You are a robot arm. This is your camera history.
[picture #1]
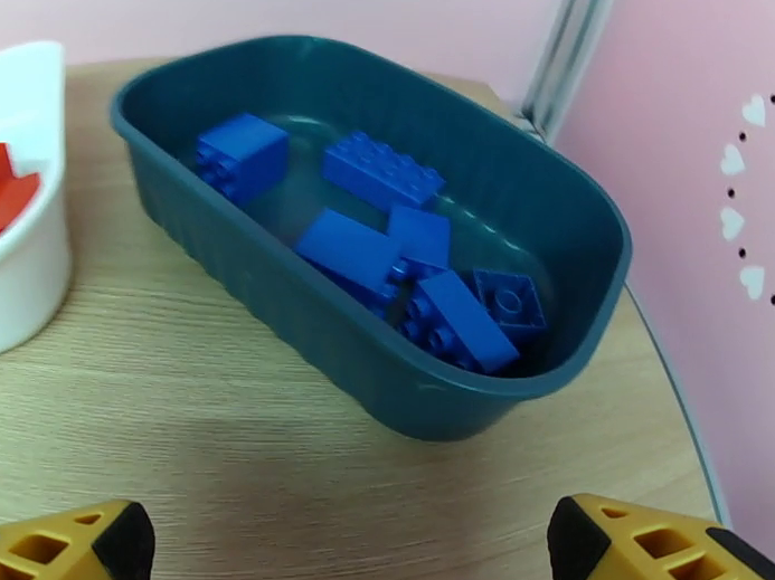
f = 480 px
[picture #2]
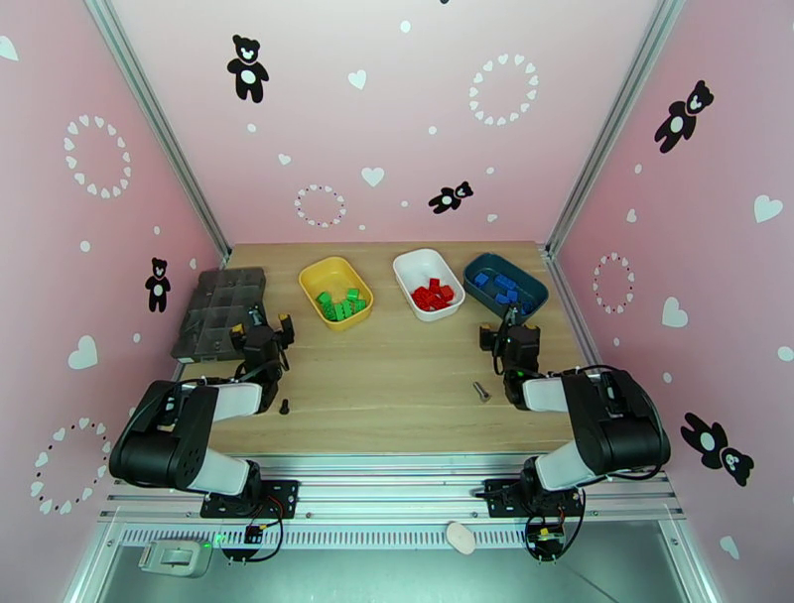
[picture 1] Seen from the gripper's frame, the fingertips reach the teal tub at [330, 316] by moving 6 mm left, 14 mm up and 69 mm forward.
